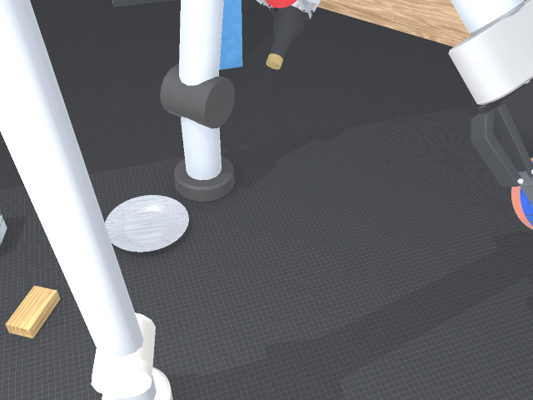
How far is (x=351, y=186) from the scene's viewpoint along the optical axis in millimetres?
1012

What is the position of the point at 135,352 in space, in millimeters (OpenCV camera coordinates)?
(-139, 161, 563)

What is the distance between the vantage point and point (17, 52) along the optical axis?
0.337 metres

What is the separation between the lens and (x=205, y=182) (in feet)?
3.148

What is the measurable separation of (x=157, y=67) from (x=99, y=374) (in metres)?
2.344

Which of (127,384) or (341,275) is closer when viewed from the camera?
(127,384)

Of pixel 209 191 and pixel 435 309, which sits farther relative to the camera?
pixel 209 191

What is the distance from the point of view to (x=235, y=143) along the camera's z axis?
2199 millimetres

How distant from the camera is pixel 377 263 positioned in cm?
86.1

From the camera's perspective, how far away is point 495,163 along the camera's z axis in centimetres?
46.5

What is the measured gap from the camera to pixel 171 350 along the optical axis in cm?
73.3

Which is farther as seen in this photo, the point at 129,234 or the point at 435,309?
the point at 129,234

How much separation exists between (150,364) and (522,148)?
0.428 metres

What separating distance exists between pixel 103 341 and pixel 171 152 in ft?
5.455

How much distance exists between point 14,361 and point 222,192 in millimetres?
431

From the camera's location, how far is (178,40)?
2955 mm

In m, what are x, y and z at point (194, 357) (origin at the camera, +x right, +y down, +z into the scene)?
(-0.098, 0.215, 0.726)

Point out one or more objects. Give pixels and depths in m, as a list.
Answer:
- plate (146, 223): 0.920 m
